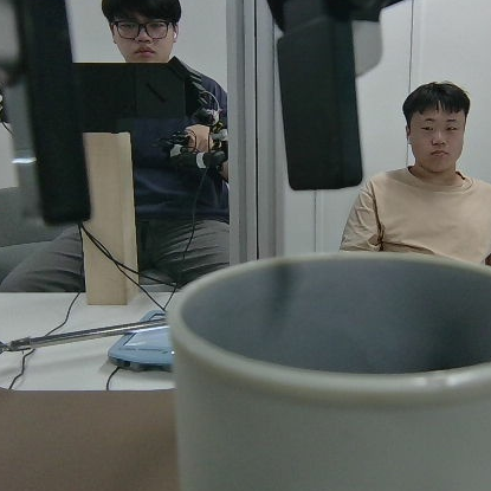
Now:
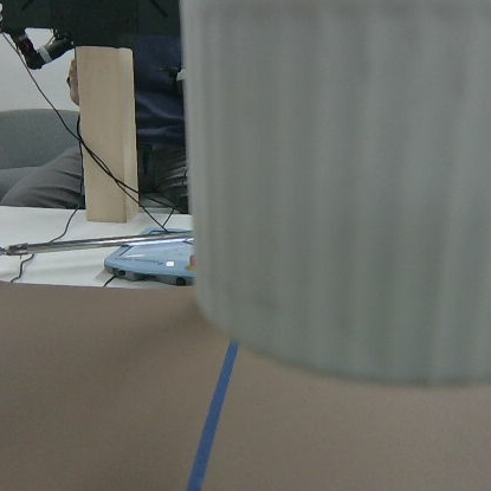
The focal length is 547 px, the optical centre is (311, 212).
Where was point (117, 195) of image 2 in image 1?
[117, 278]
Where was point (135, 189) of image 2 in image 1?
[135, 271]
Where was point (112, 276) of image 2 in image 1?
[117, 367]
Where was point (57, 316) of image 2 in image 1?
[66, 428]
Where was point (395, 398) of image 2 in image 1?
out of view
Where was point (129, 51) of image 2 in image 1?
[127, 135]
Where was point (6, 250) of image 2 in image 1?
[8, 346]
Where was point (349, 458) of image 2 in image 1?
out of view
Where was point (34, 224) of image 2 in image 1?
[34, 311]
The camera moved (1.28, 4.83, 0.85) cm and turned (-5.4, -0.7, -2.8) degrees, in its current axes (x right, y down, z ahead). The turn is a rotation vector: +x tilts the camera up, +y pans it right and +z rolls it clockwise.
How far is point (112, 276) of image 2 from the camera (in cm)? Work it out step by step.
In image 1: (117, 367)
Lens distortion: small
With the camera's turn undone = (117, 367) rotated by (5.4, 0.7, 2.8) degrees = (123, 303)
Shift in y = 303 - 276 = 27 px
Pixels from centre = 303 - 212 = 91 px
Depth = (focal length · move down - pixels from centre · move ahead) / shift = (547 · 4.83 - 91 · 0.85) / 27 = (2642.01 - 77.35) / 27 = 2564.66 / 27 = 95.0 cm
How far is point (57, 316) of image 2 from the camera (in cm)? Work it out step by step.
In image 1: (66, 428)
Lens distortion: small
With the camera's turn undone = (66, 428) rotated by (5.4, 0.7, 2.8) degrees = (73, 358)
Shift in y = 358 - 316 = 42 px
Pixels from centre = 358 - 212 = 146 px
Depth = (focal length · move down - pixels from centre · move ahead) / shift = (547 · 4.83 - 146 · 0.85) / 42 = (2642.01 - 124.1) / 42 = 2517.91 / 42 = 60.0 cm
